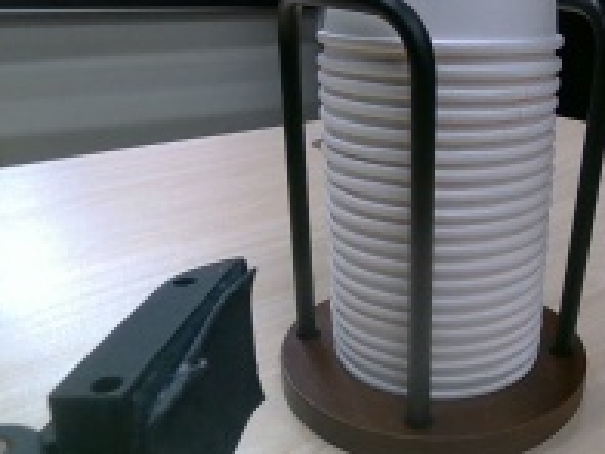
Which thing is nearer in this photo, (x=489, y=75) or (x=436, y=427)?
(x=489, y=75)

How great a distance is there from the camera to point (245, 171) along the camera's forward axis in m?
0.484

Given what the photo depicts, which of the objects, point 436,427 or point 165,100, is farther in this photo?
point 165,100

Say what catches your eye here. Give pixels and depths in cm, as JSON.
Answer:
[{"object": "holder", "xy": [433, 409], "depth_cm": 19.9}]

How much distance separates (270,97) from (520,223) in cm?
181.5

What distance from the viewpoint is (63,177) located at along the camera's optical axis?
1.548 ft

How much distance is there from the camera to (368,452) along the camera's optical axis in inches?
7.69

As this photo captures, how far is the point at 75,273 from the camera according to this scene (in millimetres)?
331

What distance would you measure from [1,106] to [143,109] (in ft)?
1.017

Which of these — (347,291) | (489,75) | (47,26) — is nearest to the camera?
(489,75)

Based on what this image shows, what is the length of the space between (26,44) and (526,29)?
157.5 centimetres

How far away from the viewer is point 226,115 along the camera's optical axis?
1.893 metres

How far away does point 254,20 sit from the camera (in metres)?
1.868

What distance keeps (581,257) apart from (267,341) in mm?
124

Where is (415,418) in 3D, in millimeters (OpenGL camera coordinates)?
(33, -56, -191)

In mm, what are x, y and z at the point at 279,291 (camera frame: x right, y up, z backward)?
(-9, -29, -305)

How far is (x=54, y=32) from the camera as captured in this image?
159.8 centimetres

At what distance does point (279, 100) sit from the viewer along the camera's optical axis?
6.501 feet
